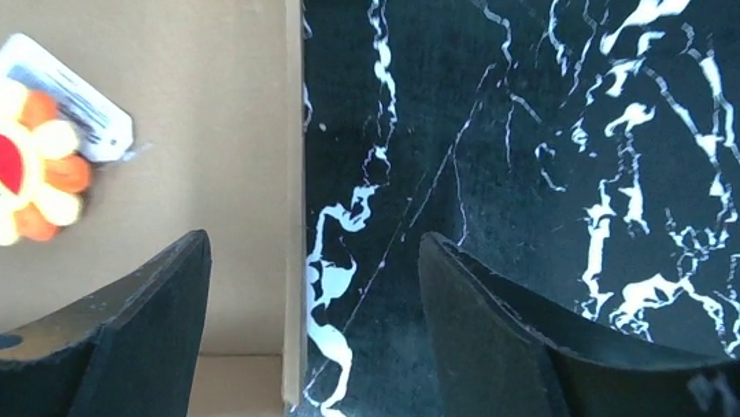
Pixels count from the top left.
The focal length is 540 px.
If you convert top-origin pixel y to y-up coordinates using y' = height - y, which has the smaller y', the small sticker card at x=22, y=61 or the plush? the plush
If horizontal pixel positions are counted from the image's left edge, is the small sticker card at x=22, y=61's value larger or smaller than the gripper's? smaller
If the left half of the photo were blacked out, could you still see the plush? no
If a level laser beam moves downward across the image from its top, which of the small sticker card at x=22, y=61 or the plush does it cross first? the small sticker card
